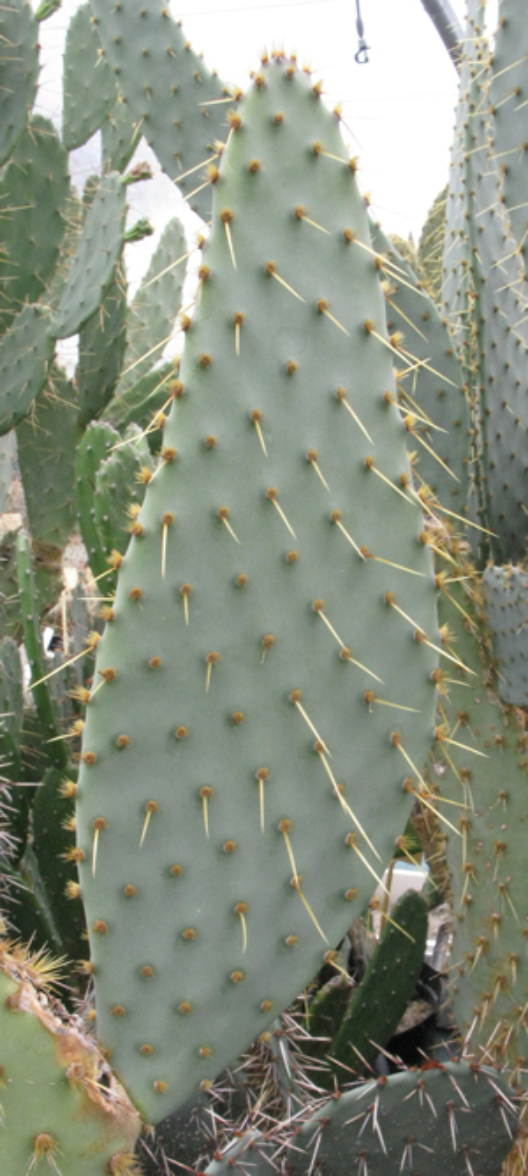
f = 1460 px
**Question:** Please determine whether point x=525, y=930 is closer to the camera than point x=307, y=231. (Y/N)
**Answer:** N

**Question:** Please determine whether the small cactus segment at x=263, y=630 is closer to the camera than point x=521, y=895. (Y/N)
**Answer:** Y

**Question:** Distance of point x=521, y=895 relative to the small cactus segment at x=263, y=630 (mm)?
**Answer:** 257 millimetres

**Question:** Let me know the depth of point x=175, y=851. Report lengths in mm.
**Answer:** 562 millimetres

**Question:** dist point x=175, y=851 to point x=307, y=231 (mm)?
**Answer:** 242 millimetres

